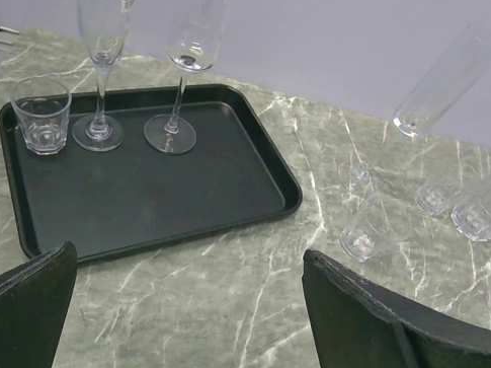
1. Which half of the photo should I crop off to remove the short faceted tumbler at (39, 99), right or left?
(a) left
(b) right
a
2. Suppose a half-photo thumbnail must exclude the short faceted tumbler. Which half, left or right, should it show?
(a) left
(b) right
b
